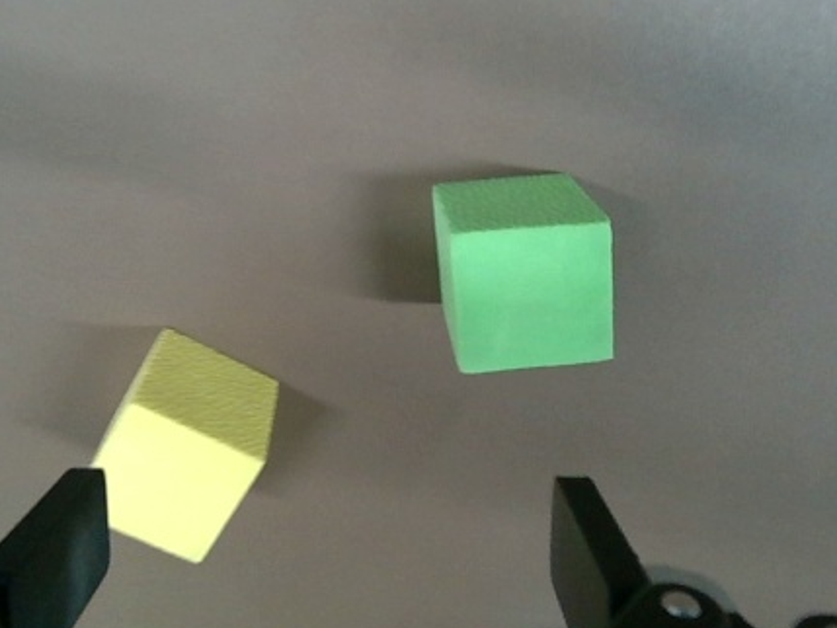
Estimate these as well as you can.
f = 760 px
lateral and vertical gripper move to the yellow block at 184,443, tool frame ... Left 68mm, down 37mm
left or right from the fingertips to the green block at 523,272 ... Right
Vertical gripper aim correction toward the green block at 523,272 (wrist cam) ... Up
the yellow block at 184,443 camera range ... 304mm
